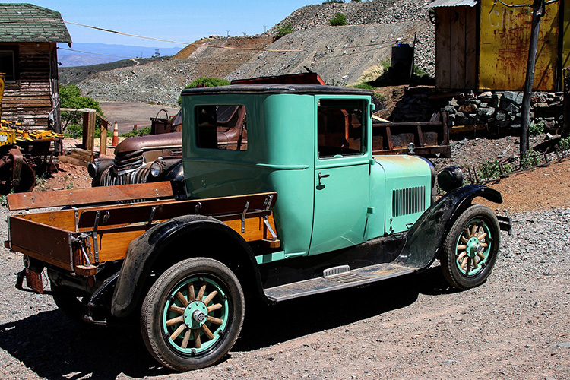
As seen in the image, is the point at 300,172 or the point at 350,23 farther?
the point at 350,23

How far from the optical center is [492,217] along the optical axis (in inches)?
225

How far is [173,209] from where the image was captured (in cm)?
413

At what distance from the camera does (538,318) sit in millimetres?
4887

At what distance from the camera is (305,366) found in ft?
13.5

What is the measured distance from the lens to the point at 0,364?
4266mm

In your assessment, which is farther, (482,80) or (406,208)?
(482,80)

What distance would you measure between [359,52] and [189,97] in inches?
1520

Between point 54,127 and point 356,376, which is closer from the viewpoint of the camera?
point 356,376

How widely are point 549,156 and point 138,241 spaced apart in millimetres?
9641

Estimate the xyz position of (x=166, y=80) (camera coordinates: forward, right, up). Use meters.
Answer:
(49.16, -9.97, 9.20)

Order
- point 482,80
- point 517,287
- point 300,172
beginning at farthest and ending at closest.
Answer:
point 482,80 > point 517,287 > point 300,172

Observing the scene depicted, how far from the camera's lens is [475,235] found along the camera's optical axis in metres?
5.70

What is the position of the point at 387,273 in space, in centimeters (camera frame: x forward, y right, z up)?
(514, 90, -73)

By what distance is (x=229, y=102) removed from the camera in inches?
187

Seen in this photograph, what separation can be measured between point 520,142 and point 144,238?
9798 millimetres

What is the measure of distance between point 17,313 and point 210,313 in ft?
7.16

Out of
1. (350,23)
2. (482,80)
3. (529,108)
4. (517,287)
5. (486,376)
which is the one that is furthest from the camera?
(350,23)

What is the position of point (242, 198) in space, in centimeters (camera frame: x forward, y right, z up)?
(435, -31, -7)

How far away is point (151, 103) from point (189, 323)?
124 ft

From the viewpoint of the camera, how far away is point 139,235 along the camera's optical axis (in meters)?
4.07

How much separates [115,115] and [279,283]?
29408 millimetres

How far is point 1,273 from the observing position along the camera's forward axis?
255 inches
